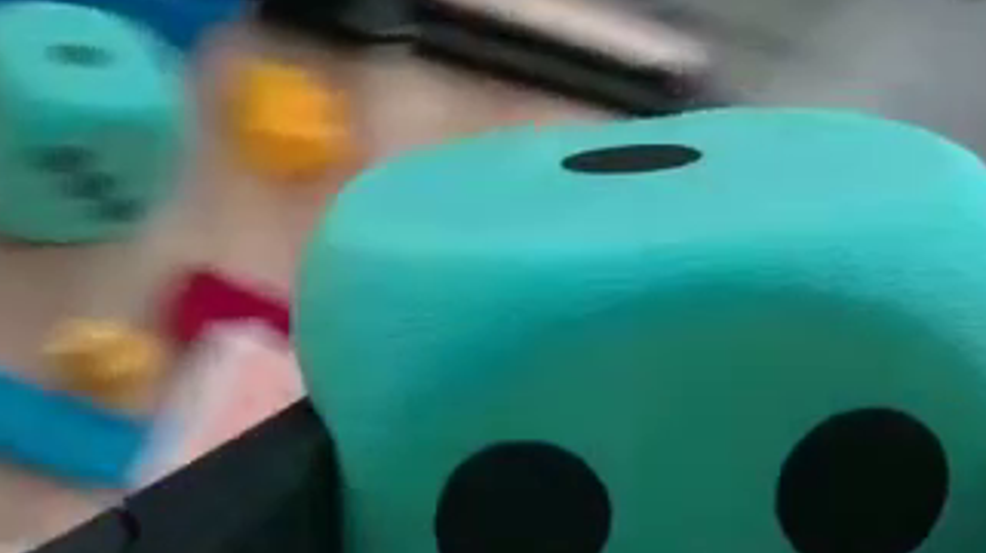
The die at (x=674, y=440) lies roughly 2 centimeters from the fingertips.
